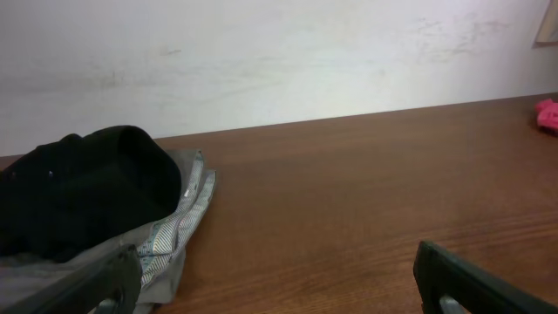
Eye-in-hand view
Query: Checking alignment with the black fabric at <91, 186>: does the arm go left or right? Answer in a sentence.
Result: To center on the black fabric at <91, 186>, the arm must translate left.
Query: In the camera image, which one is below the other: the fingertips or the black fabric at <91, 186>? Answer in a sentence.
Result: In the camera image, the fingertips are below the black fabric at <91, 186>.
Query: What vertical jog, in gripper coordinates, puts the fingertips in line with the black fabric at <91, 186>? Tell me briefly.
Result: It's 75 mm down in the gripper's frame.
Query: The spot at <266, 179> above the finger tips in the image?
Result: Yes.
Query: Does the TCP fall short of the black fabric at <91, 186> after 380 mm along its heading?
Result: no
